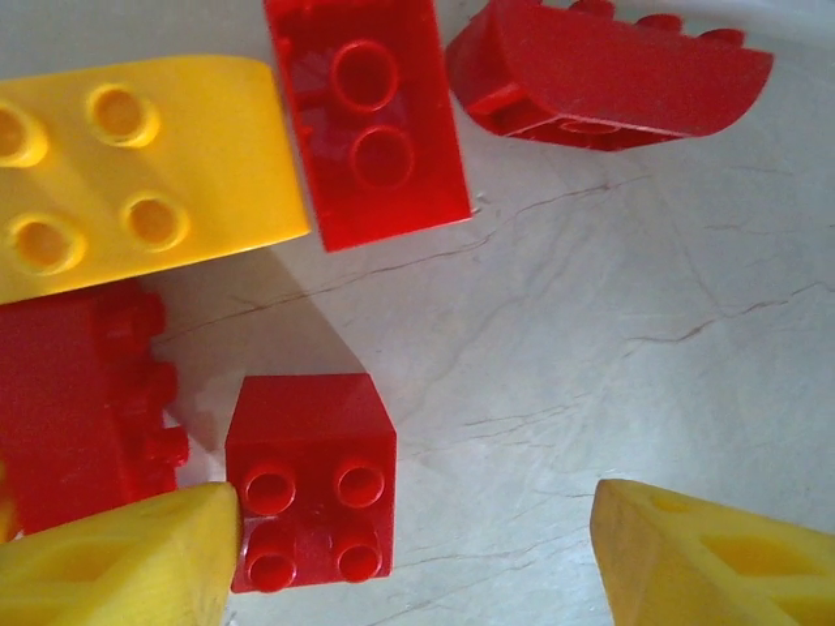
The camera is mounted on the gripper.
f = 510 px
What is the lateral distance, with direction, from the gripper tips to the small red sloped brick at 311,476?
Just about 1.9 centimetres left.
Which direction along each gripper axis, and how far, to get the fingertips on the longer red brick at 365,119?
Measured from the fingertips in the gripper's own frame, the longer red brick at 365,119 lies 0.9 centimetres left, 6.3 centimetres up and 4.0 centimetres forward.
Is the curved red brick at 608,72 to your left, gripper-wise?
no
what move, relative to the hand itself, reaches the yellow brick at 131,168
Roughly 4.3 centimetres left, 5.8 centimetres up and 1.1 centimetres forward.
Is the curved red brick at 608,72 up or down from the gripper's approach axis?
In the gripper frame, pointing straight at the curved red brick at 608,72 requires the gripper to move up.
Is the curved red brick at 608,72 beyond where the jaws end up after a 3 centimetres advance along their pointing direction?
yes
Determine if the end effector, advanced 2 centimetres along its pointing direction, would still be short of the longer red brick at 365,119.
yes
